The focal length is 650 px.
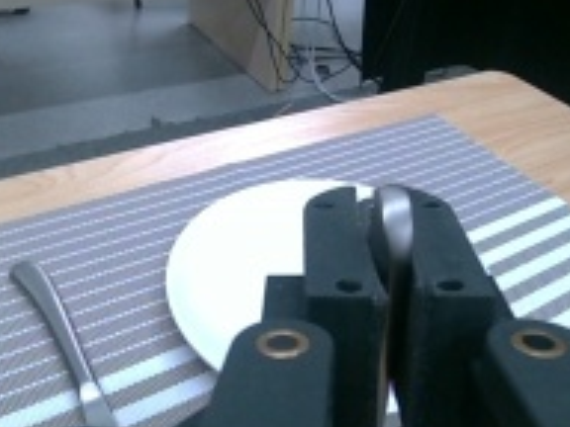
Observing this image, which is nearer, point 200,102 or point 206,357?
point 206,357

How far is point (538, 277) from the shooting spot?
0.436 m

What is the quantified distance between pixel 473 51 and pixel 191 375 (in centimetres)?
152.3

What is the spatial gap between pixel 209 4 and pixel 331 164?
1.643 m

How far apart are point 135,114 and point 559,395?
1693 mm

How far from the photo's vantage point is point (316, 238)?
0.303ft

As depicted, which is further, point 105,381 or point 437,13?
point 437,13

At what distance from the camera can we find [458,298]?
0.076 meters

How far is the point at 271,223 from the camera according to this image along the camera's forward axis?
17.39 inches

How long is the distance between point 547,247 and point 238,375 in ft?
1.456

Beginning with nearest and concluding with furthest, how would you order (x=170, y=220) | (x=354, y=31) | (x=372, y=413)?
(x=372, y=413)
(x=170, y=220)
(x=354, y=31)

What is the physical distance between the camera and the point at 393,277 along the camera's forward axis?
8.7 cm

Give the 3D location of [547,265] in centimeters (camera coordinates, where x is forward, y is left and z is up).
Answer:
(44.7, -18.5, -3.6)

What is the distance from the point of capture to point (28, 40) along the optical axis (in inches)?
77.21

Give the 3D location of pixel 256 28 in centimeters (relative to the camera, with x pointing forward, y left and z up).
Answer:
(180.4, 7.8, 52.2)

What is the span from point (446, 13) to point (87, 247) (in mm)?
1354

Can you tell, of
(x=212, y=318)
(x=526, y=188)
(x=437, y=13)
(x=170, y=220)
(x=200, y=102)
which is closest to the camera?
(x=212, y=318)

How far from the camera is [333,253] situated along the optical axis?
8.8cm

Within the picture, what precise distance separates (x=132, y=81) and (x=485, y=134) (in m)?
1.417

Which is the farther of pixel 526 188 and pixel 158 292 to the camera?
pixel 526 188

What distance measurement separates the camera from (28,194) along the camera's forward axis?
0.456 metres

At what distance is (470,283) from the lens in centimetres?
7.8

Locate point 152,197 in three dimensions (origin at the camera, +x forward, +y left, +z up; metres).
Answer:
(0.465, 0.094, 0.012)
